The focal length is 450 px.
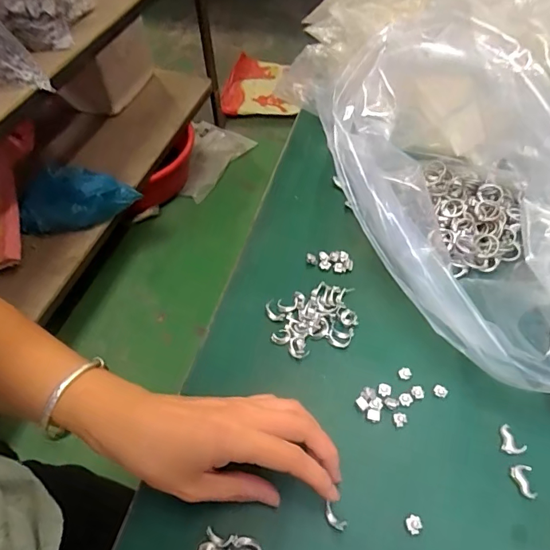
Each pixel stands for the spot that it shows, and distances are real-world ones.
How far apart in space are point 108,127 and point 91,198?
0.493m

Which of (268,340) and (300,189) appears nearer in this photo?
(268,340)

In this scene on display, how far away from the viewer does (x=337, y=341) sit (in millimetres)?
358

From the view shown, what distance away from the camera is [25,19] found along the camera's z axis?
0.864 meters

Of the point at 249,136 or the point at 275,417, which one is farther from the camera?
the point at 249,136

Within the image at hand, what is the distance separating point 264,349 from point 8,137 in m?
1.235

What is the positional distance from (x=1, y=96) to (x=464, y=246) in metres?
0.857

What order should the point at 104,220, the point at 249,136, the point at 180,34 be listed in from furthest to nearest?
the point at 180,34 → the point at 249,136 → the point at 104,220

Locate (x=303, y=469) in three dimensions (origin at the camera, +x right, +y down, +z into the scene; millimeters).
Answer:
(17, 116, 270)

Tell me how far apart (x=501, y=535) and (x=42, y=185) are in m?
1.154

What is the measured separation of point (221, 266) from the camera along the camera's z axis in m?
1.351

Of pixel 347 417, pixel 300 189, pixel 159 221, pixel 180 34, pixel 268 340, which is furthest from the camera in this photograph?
pixel 180 34

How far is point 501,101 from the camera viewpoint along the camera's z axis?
268 millimetres

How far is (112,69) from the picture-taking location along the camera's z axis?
1361mm

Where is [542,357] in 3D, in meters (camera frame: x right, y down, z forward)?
(0.144, 0.044, 0.243)

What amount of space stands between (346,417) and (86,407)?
0.177 meters

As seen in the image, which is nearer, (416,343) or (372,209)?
(372,209)

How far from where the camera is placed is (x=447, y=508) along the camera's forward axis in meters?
0.288

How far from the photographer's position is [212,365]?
1.165 ft

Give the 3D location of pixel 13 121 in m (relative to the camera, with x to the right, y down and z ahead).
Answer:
(-0.740, -0.436, 1.274)

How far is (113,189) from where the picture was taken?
1.099 metres

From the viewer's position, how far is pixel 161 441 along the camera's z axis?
261 millimetres

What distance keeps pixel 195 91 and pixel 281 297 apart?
4.255 ft
